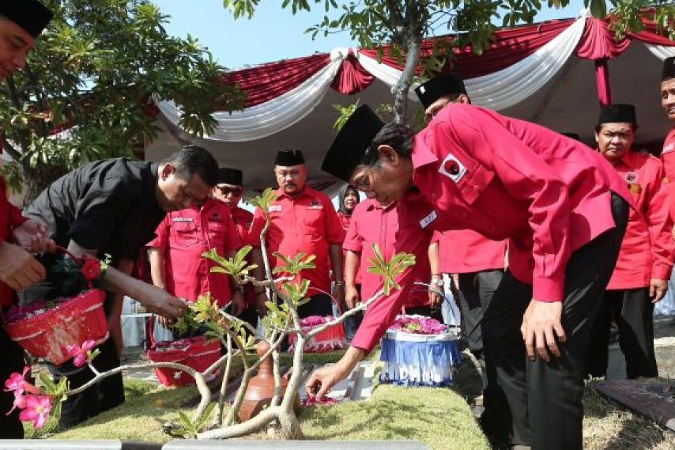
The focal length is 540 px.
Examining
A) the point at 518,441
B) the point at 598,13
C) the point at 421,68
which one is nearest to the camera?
the point at 518,441

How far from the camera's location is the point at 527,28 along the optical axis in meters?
6.27

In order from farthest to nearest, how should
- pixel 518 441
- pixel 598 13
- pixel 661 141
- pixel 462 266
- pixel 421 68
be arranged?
pixel 661 141 → pixel 421 68 → pixel 598 13 → pixel 462 266 → pixel 518 441

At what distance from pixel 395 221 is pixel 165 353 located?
5.75 feet

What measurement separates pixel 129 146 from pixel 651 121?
842cm

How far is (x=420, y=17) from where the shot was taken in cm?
467

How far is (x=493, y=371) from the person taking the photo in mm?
2407

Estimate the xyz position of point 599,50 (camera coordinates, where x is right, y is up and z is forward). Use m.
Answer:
(2.66, 1.77, 5.79)

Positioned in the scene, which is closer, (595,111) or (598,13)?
(598,13)

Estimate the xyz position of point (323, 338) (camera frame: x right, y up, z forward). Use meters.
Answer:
(-0.08, -0.68, 3.23)

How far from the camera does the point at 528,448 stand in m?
2.27

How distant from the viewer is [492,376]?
2.43 meters

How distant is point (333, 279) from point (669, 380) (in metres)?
2.69

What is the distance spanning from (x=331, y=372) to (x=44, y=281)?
1289 millimetres

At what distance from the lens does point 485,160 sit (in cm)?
172

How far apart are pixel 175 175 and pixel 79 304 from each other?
0.89m

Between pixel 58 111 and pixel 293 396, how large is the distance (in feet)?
12.0

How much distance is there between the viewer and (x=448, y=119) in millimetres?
1760

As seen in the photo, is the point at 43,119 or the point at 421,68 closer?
the point at 43,119

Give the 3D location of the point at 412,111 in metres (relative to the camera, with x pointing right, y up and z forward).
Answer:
(0.93, 1.40, 6.90)

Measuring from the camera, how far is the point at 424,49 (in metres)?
5.90

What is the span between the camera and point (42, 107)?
4477mm

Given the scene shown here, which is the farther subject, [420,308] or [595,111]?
[595,111]
